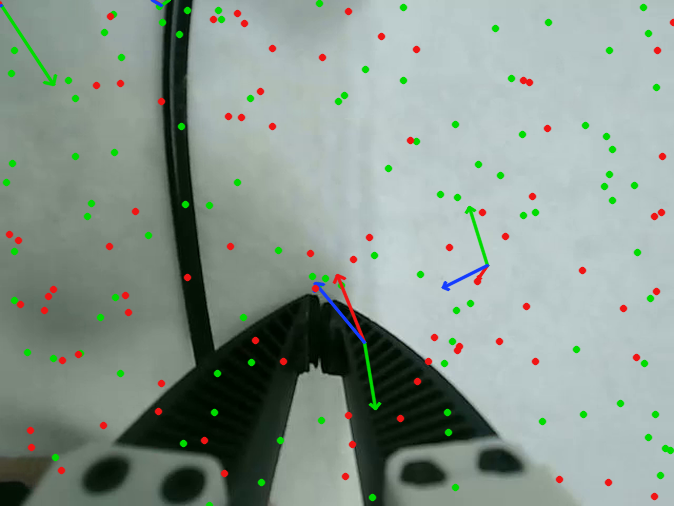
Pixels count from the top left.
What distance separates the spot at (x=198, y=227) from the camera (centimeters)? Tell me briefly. Looks like 11.3 cm.
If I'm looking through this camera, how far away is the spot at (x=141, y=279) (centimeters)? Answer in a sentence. The camera is 11.7 cm from the spot at (x=141, y=279).
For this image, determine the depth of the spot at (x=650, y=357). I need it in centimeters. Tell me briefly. Maybe 13.8 cm.
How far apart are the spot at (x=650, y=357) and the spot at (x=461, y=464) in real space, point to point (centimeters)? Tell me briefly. About 9.5 cm.
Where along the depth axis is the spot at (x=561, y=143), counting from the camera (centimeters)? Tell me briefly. 11.4 cm, roughly.
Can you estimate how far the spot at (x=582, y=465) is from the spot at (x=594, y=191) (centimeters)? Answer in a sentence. That's roughly 8.9 cm.
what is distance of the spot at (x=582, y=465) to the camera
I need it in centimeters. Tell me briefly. Estimated at 15.0 cm.
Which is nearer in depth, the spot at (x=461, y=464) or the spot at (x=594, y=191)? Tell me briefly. The spot at (x=461, y=464), by the look of it.
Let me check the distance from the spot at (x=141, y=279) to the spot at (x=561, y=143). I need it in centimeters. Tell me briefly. Estimated: 10.7 cm.
